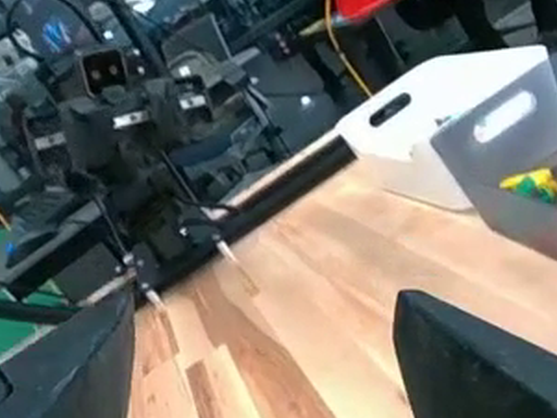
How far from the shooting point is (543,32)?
10.795ft

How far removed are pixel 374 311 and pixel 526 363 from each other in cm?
39.5

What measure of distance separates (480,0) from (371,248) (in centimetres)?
306.3

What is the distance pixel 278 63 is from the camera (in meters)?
3.716

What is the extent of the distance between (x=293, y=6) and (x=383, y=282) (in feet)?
11.948

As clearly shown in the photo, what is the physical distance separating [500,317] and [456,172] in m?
0.140

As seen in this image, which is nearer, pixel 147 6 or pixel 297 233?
pixel 297 233

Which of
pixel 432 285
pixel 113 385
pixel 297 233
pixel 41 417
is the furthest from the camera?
pixel 297 233

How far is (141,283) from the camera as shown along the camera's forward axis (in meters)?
0.740

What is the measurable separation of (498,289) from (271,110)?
3425mm

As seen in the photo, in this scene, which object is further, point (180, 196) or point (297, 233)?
point (180, 196)

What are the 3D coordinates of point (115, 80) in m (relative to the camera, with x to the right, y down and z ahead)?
(-0.167, -0.132, 0.596)

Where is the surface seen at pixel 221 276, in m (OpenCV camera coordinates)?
(-0.068, 0.079, 0.694)

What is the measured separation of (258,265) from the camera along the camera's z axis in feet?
2.180

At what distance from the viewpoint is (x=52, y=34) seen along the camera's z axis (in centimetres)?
133.9

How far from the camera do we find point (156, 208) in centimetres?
75.5

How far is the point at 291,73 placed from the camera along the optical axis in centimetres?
375.6

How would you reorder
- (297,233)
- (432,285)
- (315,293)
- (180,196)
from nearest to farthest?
1. (432,285)
2. (315,293)
3. (297,233)
4. (180,196)

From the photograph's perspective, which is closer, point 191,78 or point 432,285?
point 432,285

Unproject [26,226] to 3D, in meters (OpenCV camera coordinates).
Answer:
(-0.535, 0.037, 1.216)

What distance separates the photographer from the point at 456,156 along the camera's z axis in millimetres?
492

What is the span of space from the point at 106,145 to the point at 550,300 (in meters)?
0.399

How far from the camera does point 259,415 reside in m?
0.427
